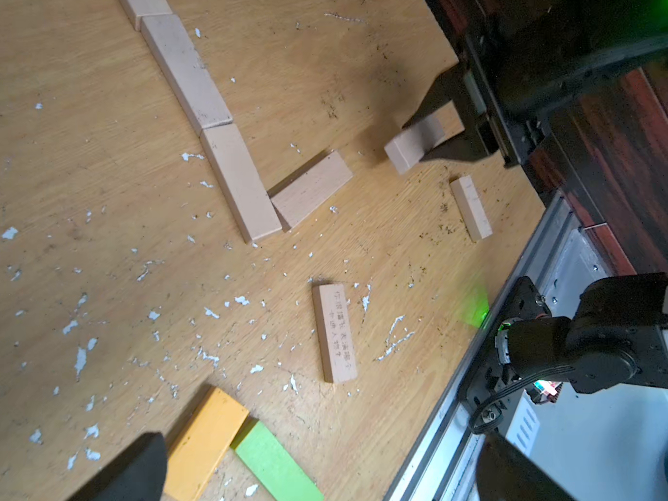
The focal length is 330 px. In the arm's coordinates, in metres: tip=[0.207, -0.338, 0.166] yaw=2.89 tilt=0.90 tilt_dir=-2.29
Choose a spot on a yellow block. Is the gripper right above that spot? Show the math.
Yellow block: pixel (197, 451)
Where the gripper would land: (207, 407)
Error right in the picture: about -0.003 m
Error up in the picture: about -0.025 m
Picture right, in the arm's axes = (cos(yaw), sin(yaw)) = (cos(2.89), sin(2.89)) = (-0.969, 0.249)
Picture up, in the arm's axes = (-sin(yaw), cos(yaw)) = (-0.249, -0.969)
Move = error right * picture right + error up * picture up = -0.003 * (-0.969, 0.249) + (-0.025) * (-0.249, -0.969) = (0.009, 0.023) m
Target = tip + move = (0.207, -0.338) + (0.009, 0.023) = (0.216, -0.315) m
Distance to move = sqrt(0.009^2 + 0.023^2) = 0.025 m
Lined up (within 0.02 m)? 0.025 >= 0.02, so no
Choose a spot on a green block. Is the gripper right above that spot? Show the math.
Green block: pixel (256, 445)
Where the gripper would land: (207, 407)
Error right in the picture: about 0.035 m
Error up in the picture: about -0.025 m
Picture right, in the arm's axes = (cos(yaw), sin(yaw)) = (cos(2.89), sin(2.89)) = (-0.969, 0.249)
Picture up, in the arm's axes = (-sin(yaw), cos(yaw)) = (-0.249, -0.969)
Move = error right * picture right + error up * picture up = 0.035 * (-0.969, 0.249) + (-0.025) * (-0.249, -0.969) = (-0.028, 0.033) m
Target = tip + move = (0.207, -0.338) + (-0.028, 0.033) = (0.179, -0.305) m
Distance to move = sqrt((-0.028)^2 + 0.033^2) = 0.043 m
Lined up (within 0.02 m)? 0.043 >= 0.02, so no
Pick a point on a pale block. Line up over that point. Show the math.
Pale block: pixel (223, 144)
Where the gripper would land: (207, 407)
Error right in the picture: about -0.005 m (measured in the arm's xy plane; from this camera angle, the point appears right of the landing spot)
Error up in the picture: about 0.181 m
Picture right, in the arm's axes = (cos(yaw), sin(yaw)) = (cos(2.89), sin(2.89)) = (-0.969, 0.249)
Picture up, in the arm's axes = (-sin(yaw), cos(yaw)) = (-0.249, -0.969)
Move = error right * picture right + error up * picture up = -0.005 * (-0.969, 0.249) + 0.181 * (-0.249, -0.969) = (-0.040, -0.177) m
Target = tip + move = (0.207, -0.338) + (-0.040, -0.177) = (0.167, -0.515) m
Distance to move = sqrt((-0.040)^2 + (-0.177)^2) = 0.181 m
Lined up to begin with (within 0.02 m)? 0.181 >= 0.02, so no
